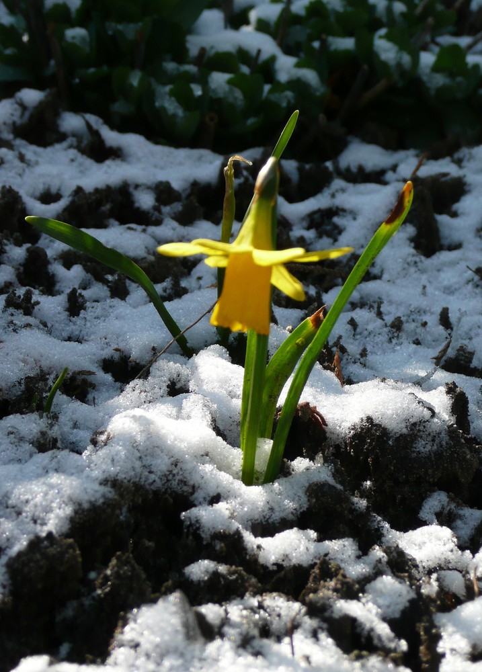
**What distance is the yellow daffodil flower from the camera at?**
About 0.30 meters.

**Check whether the width of the yellow daffodil flower is under 0.03 meters.**
No.

**Where along the depth axis is the green leaf at column 110, row 261, counting from the camera?**
About 0.39 meters.

